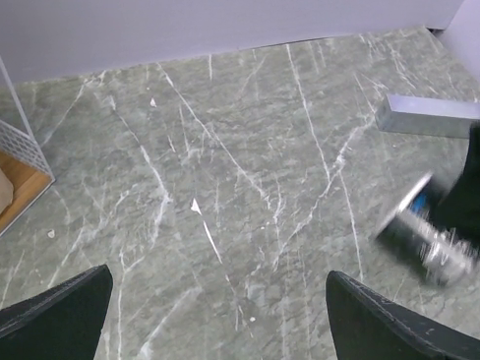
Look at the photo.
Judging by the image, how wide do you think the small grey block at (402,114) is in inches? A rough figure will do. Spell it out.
two inches

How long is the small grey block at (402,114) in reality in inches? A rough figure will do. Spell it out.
six inches

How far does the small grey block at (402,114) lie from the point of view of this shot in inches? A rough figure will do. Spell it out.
twenty-three inches

